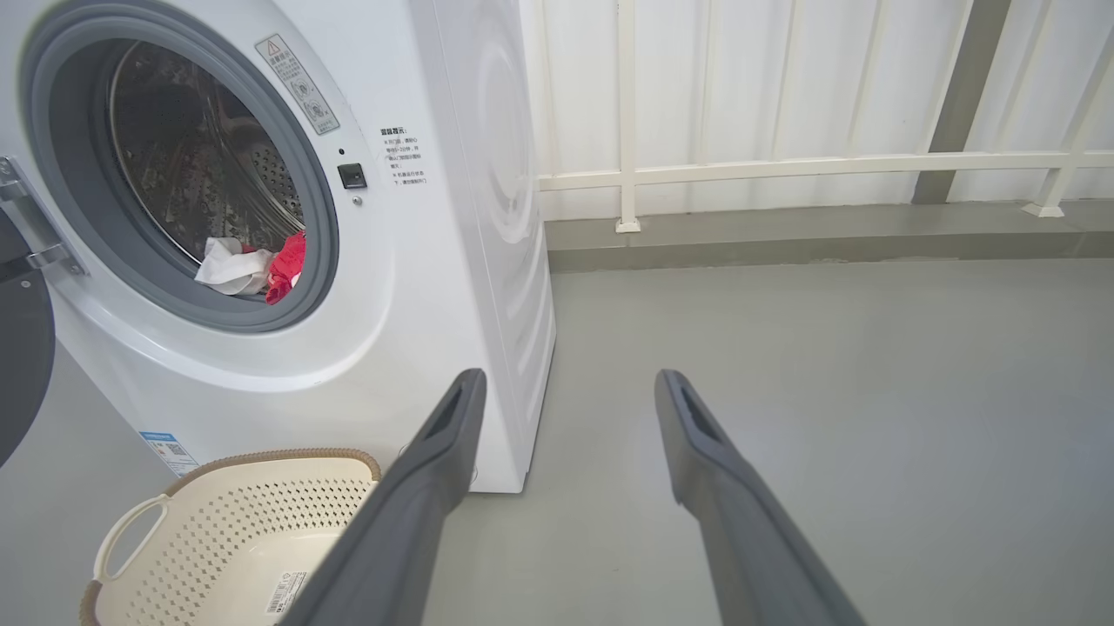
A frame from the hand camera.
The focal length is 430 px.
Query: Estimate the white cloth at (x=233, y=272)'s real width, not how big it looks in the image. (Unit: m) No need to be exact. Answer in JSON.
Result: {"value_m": 0.08}
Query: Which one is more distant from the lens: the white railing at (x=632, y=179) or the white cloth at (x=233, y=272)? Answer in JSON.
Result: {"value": "white railing"}
